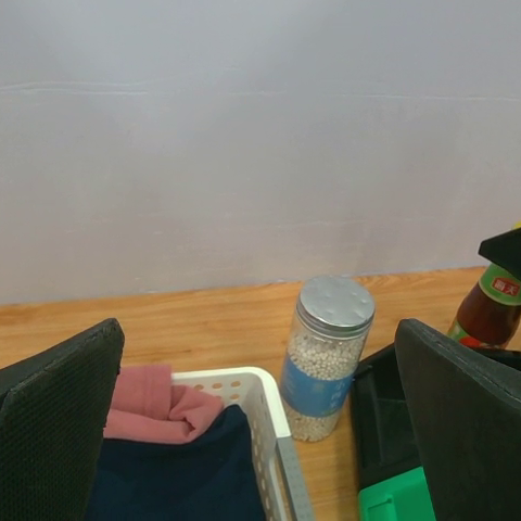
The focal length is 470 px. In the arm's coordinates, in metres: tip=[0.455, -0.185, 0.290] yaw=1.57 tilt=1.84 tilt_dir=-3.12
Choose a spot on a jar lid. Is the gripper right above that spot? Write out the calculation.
Jar lid: at (337, 308)
Spot straight below the gripper: below the image
Gap right in the image: about 0.061 m
Gap up in the image: about 0.152 m
Image right, in the arm's axes = (cos(yaw), sin(yaw)) = (cos(1.57), sin(1.57)) = (0.001, 1.000)
Image up, in the arm's axes = (-sin(yaw), cos(yaw)) = (-1.000, 0.001)
Move = gap right * image right + gap up * image up = 0.061 * (0.001, 1.000) + 0.152 * (-1.000, 0.001) = (-0.152, 0.061) m
Goal = tip + move = (0.455, -0.185) + (-0.152, 0.061) = (0.303, -0.124) m
Length of the move = sqrt((-0.152)^2 + 0.061^2) = 0.164 m
Lined up (within 0.02 m)? 0.164 >= 0.02, so no
